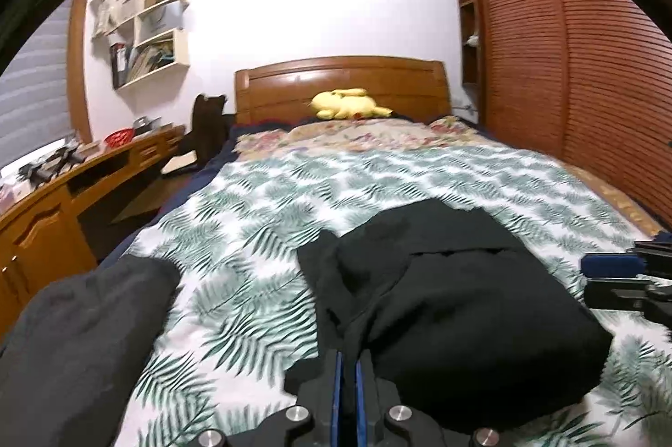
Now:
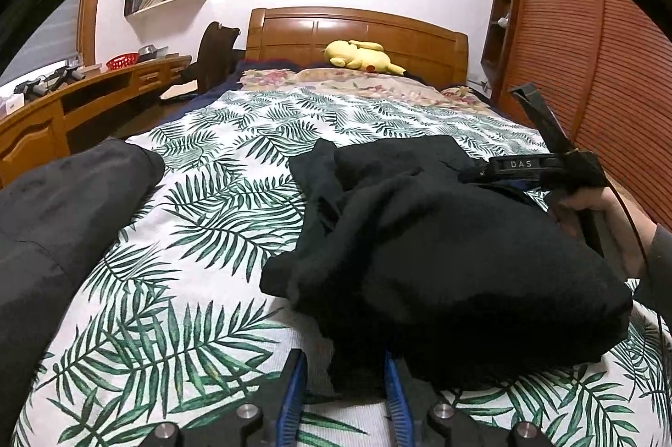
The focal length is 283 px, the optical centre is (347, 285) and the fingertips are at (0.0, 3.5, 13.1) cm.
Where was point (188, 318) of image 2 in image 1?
[231, 420]
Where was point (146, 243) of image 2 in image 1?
[181, 353]
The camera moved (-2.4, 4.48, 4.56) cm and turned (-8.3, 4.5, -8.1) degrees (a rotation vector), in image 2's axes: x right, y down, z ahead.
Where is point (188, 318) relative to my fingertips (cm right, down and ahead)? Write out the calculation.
Match in image 1: (231, 420)
Lens distortion: too large to triangulate
Estimated depth ~ 14.7 cm
Right of the camera ~ -9.4 cm
Down from the camera ~ 1.9 cm
Offset = (right, down, depth) - fingertips = (-9.4, 1.9, 14.7) - (0.0, 3.5, 13.1) = (-9.4, -1.6, 1.6) cm
Between the fingers? no
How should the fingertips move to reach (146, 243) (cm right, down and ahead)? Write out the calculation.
Match in image 1: (181, 353)
Lens distortion: too large to triangulate
Estimated depth ~ 19.4 cm
Right of the camera ~ -17.1 cm
Down from the camera ~ -3.6 cm
Offset = (right, down, depth) - fingertips = (-17.1, -3.6, 19.4) - (0.0, 3.5, 13.1) = (-17.1, -7.1, 6.3) cm
Between the fingers? no
